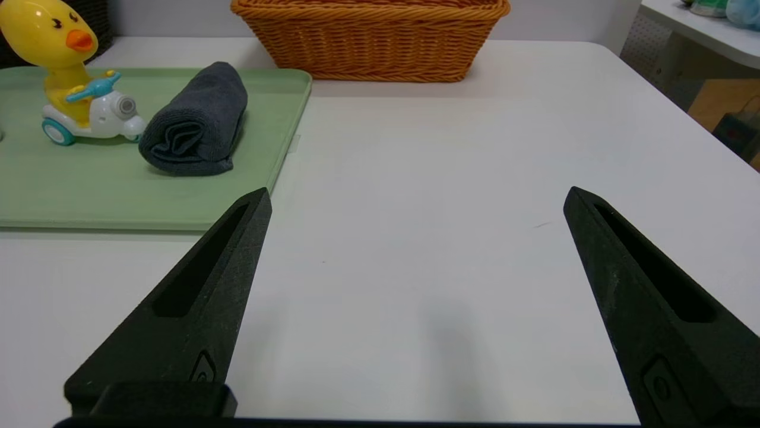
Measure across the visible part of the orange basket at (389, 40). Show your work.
Real span ≈ 24.1 cm
Opposite edges: (260, 41), (484, 41)
Span in pixels = 484 - 260 = 224 px
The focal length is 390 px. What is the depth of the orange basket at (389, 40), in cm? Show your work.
Depth = focal length × real span / span in pixels = 390 × 24.1 / 224 = 42.0 cm
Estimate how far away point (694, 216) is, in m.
0.28
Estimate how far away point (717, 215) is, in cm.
28.0
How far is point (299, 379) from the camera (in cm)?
19.0
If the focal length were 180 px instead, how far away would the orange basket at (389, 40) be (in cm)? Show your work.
Depth = focal length × real span / span in pixels = 180 × 24.1 / 224 = 19.4 cm
